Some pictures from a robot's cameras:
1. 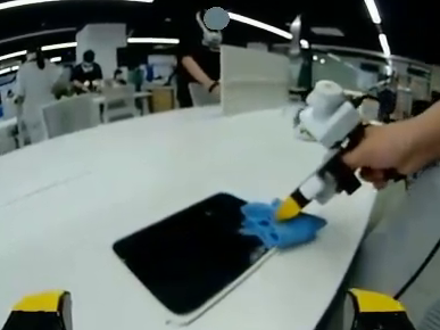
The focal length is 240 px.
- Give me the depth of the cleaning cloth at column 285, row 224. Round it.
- 0.32 meters
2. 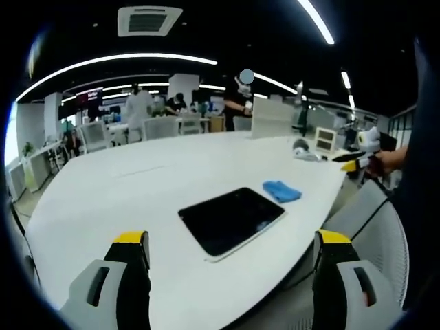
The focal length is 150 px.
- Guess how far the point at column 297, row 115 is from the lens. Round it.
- 1.58 meters
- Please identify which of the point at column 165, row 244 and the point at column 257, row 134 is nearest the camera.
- the point at column 165, row 244
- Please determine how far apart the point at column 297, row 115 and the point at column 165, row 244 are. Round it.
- 1.86 meters
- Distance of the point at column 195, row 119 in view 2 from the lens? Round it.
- 3.34 meters
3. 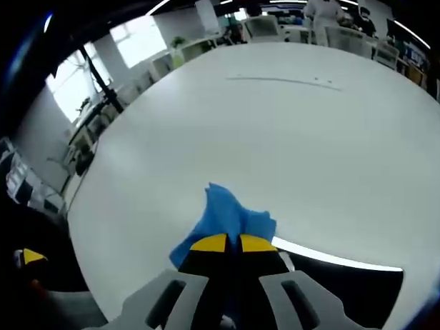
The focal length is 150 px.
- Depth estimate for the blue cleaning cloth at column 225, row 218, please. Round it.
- 0.11 meters
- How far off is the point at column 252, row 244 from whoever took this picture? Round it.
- 0.09 meters
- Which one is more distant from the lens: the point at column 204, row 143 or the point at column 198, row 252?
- the point at column 204, row 143
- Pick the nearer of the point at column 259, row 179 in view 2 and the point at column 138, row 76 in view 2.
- the point at column 259, row 179 in view 2
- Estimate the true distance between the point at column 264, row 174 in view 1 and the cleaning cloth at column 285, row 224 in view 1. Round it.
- 0.23 meters
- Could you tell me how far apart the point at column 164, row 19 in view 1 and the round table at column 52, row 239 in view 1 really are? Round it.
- 5.60 meters
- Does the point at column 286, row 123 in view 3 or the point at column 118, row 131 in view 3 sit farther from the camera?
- the point at column 118, row 131 in view 3
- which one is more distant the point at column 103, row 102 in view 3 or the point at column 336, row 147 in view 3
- the point at column 103, row 102 in view 3
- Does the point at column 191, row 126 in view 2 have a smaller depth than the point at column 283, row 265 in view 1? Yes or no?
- no
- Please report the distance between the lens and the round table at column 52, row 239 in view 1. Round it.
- 0.30 meters
